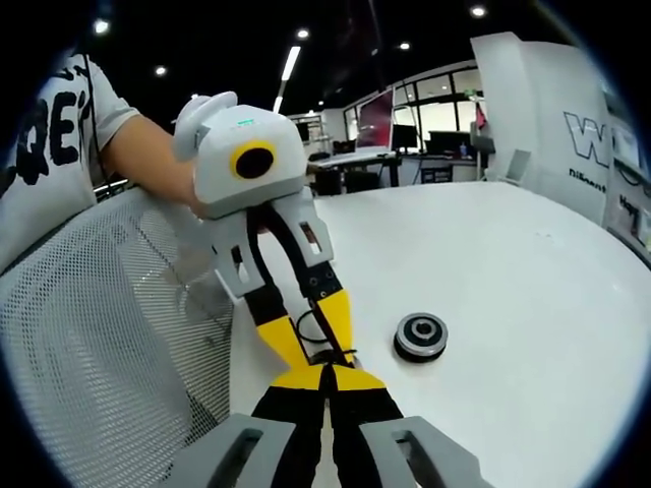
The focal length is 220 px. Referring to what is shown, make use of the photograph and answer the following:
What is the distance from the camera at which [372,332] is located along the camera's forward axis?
0.577 ft

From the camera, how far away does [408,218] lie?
1.276 feet

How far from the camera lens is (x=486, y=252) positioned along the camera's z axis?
0.251 m

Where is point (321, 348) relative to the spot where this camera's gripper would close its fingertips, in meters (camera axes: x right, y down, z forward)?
(-0.009, 0.014, 0.045)

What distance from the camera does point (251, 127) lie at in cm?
10.1

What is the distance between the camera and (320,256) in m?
0.144

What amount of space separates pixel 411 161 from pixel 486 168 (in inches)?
34.72

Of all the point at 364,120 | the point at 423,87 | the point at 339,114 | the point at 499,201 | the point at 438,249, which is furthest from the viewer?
the point at 339,114

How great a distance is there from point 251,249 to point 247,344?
99mm

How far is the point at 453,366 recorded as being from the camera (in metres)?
0.130

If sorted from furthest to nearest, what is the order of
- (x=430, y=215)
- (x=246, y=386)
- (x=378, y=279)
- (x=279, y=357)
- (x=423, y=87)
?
(x=423, y=87) > (x=430, y=215) > (x=378, y=279) > (x=279, y=357) > (x=246, y=386)

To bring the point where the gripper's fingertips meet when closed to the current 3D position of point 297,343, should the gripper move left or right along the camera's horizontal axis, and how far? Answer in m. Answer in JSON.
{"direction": "left", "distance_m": 0.022}

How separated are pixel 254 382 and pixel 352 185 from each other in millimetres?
2363

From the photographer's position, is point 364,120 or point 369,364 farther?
point 364,120

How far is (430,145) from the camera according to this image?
6.488 ft

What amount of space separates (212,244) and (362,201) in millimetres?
436

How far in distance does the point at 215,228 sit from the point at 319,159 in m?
0.772

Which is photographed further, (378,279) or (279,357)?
(378,279)

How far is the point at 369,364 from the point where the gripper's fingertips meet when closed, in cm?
4.1

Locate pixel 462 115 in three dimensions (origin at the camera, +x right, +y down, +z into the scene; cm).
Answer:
(192.6, -204.5, 213.9)

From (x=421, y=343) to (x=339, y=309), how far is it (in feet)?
0.220

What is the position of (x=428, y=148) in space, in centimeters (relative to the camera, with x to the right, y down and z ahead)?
(106.9, -115.7, 190.2)

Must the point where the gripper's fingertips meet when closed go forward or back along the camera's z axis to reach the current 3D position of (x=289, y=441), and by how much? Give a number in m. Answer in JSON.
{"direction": "back", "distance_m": 0.079}

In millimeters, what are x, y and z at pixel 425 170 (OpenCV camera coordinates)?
(893, -802, 1716)

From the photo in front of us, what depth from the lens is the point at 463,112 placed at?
2098mm

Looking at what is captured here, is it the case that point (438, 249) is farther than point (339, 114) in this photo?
No

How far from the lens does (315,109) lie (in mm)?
4042
